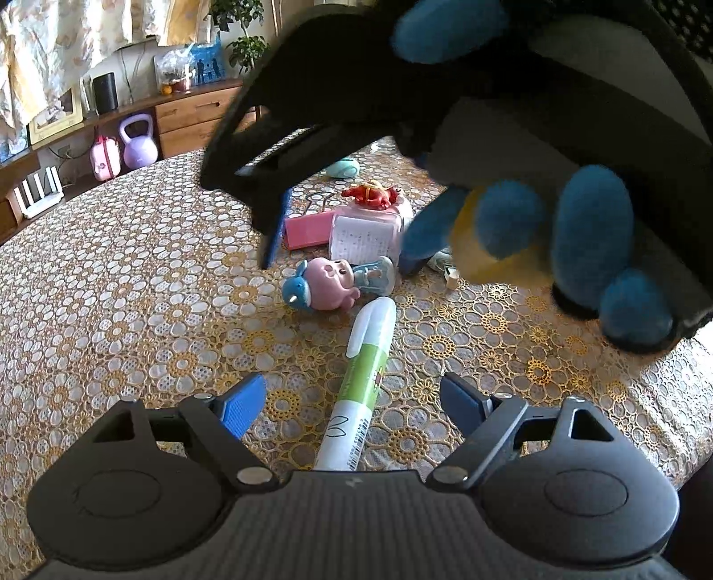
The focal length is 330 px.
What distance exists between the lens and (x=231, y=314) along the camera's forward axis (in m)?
0.21

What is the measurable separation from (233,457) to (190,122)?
5.386 ft

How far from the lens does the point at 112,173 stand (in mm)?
1168

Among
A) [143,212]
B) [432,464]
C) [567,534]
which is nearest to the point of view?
[567,534]

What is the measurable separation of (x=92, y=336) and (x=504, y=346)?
0.28 m

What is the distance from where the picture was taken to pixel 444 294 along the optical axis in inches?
9.11

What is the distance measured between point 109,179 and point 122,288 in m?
1.47

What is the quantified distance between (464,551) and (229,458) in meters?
0.05

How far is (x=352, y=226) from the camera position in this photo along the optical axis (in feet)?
0.74

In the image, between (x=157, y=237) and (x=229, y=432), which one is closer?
(x=229, y=432)

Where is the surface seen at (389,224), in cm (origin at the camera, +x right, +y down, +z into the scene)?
(2.5, -5.0, 22.4)

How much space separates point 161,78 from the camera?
1161mm

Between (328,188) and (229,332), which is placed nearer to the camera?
(229,332)

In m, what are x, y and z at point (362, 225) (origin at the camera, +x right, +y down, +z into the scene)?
(0.006, -0.048, 0.224)

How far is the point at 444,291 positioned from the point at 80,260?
335 mm

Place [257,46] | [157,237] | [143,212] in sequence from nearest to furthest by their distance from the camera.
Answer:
[157,237] → [143,212] → [257,46]

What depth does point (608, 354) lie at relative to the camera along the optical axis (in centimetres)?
19.1

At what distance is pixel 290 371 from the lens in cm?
17.9

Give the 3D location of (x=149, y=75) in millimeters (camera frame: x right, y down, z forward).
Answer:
(-1058, -1149, 1200)

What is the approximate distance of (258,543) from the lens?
0.134 ft

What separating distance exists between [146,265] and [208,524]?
0.850 feet

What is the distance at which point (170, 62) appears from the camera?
1.11 metres

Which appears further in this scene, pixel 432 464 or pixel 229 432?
pixel 432 464
